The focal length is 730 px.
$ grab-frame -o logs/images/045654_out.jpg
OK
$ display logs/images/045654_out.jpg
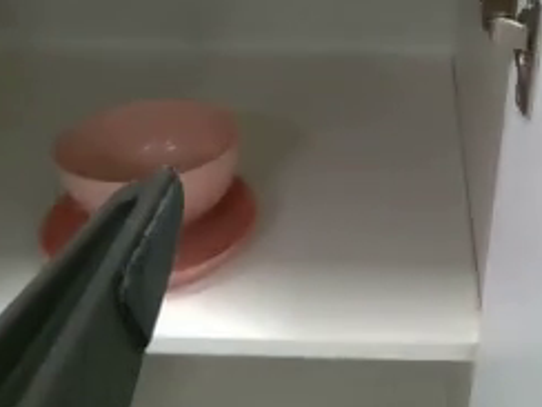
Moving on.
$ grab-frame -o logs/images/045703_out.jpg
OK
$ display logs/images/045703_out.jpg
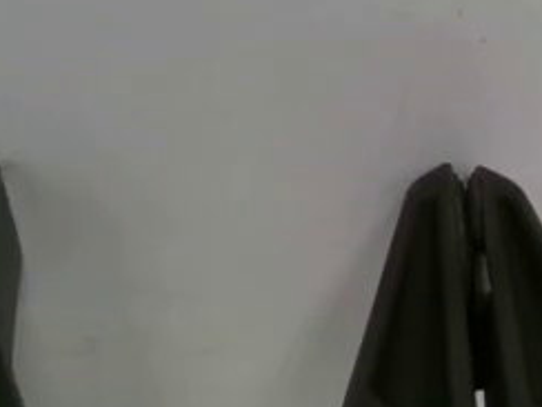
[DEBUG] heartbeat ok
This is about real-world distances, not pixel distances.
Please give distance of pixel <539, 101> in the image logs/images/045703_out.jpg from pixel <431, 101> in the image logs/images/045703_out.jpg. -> Around 20 mm
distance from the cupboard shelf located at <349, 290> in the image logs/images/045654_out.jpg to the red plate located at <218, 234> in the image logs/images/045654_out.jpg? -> Around 111 mm
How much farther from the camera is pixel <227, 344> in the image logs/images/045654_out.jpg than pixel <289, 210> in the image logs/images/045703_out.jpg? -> 383 mm
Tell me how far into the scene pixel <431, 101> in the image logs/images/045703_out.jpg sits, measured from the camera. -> Around 117 mm
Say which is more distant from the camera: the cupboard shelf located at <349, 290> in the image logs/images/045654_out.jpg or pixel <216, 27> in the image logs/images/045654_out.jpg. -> Pixel <216, 27> in the image logs/images/045654_out.jpg
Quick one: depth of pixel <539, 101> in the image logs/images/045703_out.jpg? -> Around 120 mm
